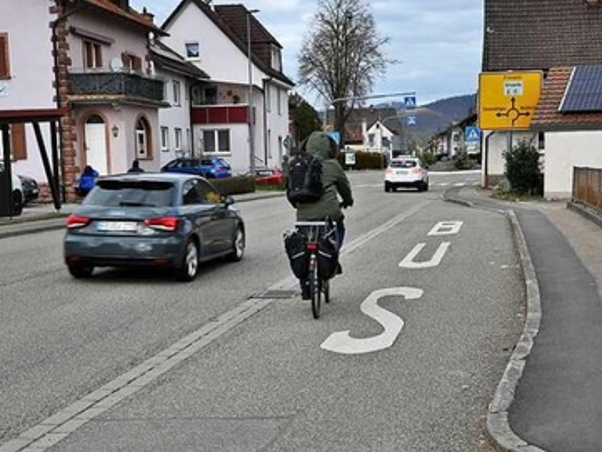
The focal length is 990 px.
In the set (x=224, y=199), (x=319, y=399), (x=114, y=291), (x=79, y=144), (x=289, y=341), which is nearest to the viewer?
(x=319, y=399)

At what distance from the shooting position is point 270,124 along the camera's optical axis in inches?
2860

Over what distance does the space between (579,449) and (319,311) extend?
5221mm

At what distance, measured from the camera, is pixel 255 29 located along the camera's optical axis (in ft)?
241

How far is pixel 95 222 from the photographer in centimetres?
1351

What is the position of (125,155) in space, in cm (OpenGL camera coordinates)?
(-744, 297, -4234)

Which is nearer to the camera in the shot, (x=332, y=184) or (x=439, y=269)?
(x=332, y=184)

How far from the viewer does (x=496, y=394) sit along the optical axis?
6.79 metres

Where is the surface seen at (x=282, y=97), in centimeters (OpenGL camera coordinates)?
(-142, 1000, -7749)

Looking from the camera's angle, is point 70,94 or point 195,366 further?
point 70,94

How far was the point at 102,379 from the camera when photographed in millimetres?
7769

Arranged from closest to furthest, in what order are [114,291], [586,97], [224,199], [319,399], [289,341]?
[319,399] → [289,341] → [114,291] → [224,199] → [586,97]

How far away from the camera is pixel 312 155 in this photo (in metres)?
10.6

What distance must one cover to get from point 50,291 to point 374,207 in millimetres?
21222

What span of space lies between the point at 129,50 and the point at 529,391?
4184cm

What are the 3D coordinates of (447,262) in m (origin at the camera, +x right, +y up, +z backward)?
(2.36, -0.59, -15.78)

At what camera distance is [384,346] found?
29.2 feet

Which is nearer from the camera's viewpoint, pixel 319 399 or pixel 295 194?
pixel 319 399

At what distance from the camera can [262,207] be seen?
34.6 meters

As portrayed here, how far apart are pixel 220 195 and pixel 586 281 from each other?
20.0ft

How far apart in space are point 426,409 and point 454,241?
13393mm

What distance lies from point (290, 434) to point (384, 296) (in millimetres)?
6088

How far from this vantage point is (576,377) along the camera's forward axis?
718cm
